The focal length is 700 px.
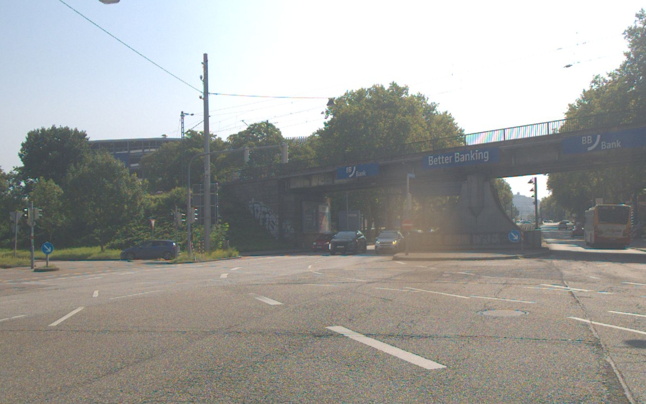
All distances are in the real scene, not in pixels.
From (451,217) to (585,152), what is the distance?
10604 millimetres

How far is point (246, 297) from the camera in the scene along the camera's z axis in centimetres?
1454

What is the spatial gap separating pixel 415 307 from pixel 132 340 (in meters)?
4.61

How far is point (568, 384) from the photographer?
6116 millimetres

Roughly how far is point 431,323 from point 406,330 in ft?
1.98

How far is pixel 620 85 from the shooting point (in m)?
75.9

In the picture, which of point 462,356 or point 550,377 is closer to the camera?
point 550,377

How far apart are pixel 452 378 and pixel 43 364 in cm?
445

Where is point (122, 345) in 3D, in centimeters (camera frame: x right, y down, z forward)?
(-251, 171, 881)

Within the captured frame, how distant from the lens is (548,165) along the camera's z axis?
44471mm

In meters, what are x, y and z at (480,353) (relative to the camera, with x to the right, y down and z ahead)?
(1.70, 1.56, 7.50)

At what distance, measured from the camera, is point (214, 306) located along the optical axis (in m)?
12.6

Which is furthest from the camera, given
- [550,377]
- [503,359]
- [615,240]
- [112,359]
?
[615,240]

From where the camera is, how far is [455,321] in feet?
32.1

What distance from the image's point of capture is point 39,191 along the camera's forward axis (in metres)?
74.3

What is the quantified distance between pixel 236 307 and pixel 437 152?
38837 millimetres

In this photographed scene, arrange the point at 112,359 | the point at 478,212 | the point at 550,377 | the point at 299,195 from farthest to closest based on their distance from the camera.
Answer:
the point at 299,195
the point at 478,212
the point at 112,359
the point at 550,377

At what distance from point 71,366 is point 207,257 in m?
37.2

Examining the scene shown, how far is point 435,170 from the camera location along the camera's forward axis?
49947 millimetres

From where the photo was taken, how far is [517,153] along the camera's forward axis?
4415cm

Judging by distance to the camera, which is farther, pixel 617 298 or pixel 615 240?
pixel 615 240

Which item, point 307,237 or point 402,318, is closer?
point 402,318

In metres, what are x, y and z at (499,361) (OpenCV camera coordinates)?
(1.81, 1.55, 7.09)
